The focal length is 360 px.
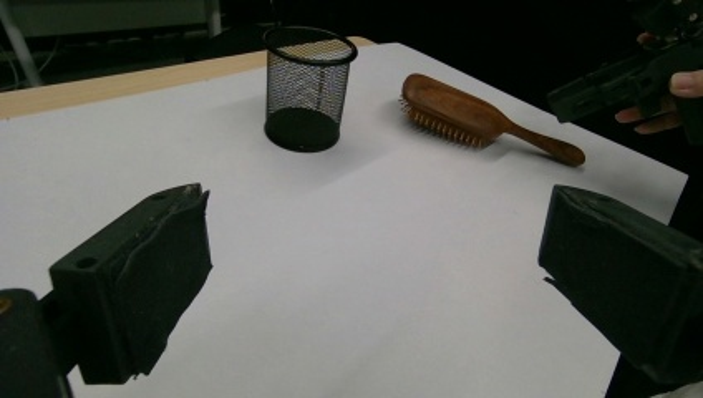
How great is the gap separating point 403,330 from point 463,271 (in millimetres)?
79

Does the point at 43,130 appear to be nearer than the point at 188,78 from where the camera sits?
Yes

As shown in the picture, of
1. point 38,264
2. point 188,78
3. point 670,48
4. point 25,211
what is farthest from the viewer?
point 188,78

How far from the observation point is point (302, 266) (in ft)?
0.884

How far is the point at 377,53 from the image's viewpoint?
627mm

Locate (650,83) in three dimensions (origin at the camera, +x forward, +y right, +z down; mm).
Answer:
(324, 271, -105)

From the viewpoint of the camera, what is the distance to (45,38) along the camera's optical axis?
1576 mm

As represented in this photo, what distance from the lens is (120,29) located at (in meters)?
1.427

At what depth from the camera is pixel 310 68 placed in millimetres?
314

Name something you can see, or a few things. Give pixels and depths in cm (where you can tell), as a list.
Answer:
- wooden brush (463, 113): 41.8 cm
- mesh cup (307, 88)

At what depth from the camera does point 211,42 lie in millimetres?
1074

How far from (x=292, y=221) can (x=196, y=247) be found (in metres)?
0.218

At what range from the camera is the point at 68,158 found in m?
0.312

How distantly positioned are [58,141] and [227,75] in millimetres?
244

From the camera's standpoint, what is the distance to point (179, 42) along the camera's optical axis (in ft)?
6.464

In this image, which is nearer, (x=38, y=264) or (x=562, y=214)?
(x=562, y=214)

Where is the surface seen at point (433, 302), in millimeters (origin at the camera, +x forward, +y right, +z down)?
(265, 60, 76)

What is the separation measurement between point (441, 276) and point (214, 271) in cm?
17.1
